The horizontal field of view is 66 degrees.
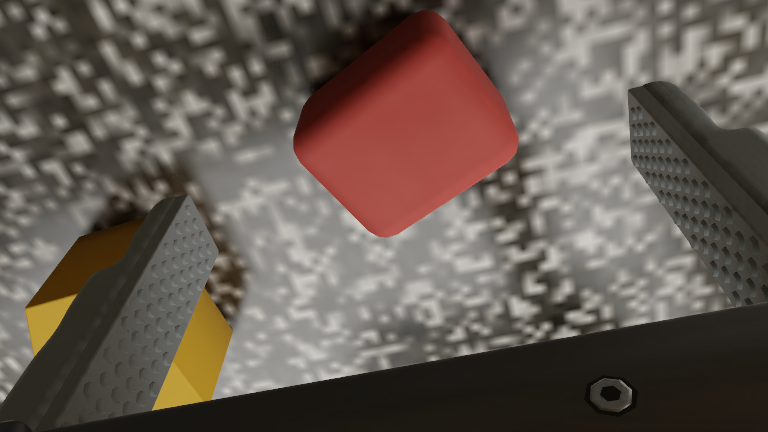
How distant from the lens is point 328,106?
0.593 ft

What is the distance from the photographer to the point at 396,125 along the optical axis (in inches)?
6.94

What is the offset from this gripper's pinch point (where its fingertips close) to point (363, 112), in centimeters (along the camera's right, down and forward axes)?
(-1.1, -2.0, 2.2)

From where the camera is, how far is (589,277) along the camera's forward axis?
10.16 inches

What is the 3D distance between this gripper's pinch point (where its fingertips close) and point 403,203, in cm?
4.0

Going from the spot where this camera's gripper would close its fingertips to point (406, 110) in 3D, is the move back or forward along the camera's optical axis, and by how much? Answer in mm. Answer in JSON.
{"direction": "forward", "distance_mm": 21}

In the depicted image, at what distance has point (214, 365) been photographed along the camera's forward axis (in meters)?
0.25

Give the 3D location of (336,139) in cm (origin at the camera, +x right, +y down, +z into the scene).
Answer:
(-1.4, -2.3, 17.9)

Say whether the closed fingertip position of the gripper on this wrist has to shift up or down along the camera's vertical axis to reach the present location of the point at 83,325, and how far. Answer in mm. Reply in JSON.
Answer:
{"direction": "down", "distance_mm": 31}

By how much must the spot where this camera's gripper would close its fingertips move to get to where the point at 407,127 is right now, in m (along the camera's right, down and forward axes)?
(0.002, -0.016, 0.024)

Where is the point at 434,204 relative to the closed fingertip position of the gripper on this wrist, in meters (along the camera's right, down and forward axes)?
(0.011, 0.006, 0.040)

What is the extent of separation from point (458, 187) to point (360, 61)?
0.169ft

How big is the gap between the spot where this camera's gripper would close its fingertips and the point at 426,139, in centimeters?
3.0

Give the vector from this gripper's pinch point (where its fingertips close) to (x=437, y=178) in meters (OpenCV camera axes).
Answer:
(0.011, -0.002, 0.034)

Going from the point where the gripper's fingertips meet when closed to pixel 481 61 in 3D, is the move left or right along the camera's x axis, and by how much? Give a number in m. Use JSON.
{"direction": "right", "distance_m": 0.029}

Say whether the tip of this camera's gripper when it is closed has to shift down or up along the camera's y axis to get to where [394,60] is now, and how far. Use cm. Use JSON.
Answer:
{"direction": "up", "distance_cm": 3.4}

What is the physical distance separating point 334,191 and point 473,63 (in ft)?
0.20

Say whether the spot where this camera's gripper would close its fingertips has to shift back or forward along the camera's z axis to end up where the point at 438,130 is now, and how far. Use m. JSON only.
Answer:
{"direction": "forward", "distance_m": 0.025}

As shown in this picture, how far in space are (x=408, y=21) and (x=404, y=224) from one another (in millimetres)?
65

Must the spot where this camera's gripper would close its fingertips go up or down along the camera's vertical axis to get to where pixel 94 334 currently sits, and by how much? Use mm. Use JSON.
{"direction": "down", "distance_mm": 32}
